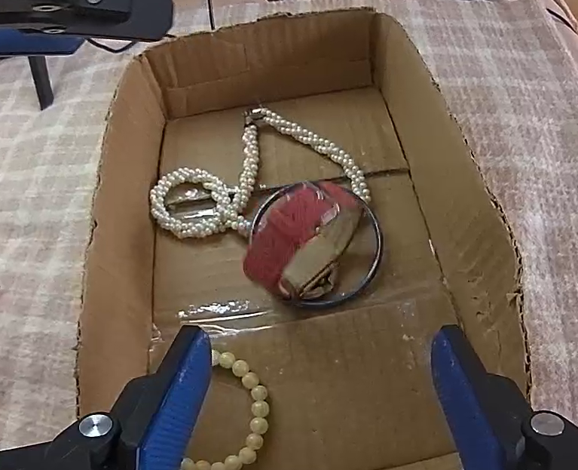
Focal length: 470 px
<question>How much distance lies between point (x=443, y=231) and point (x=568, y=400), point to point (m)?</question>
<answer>Around 0.108 meters.</answer>
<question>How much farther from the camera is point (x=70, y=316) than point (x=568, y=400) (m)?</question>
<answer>0.061 meters more distance.</answer>
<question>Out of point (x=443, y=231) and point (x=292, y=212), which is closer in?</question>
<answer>Going with point (x=292, y=212).</answer>
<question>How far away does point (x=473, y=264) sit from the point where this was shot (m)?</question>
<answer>Close to 0.199 meters.</answer>
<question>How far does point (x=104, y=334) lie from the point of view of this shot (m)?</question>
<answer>Depth: 0.187 meters.</answer>
